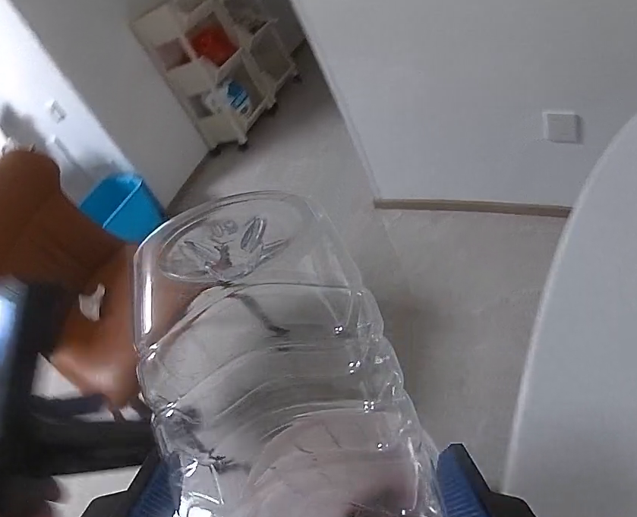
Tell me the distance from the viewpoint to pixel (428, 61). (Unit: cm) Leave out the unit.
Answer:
112.6
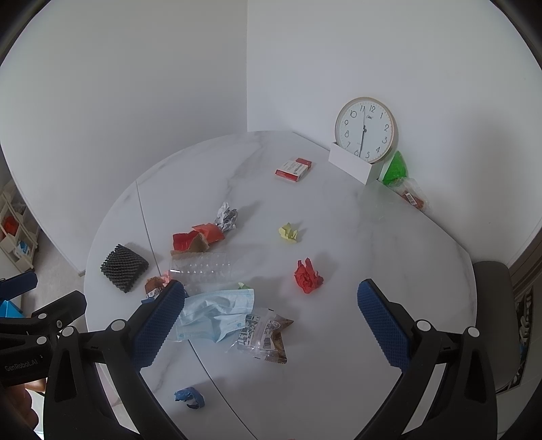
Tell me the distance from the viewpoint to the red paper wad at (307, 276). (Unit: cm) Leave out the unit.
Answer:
39.1
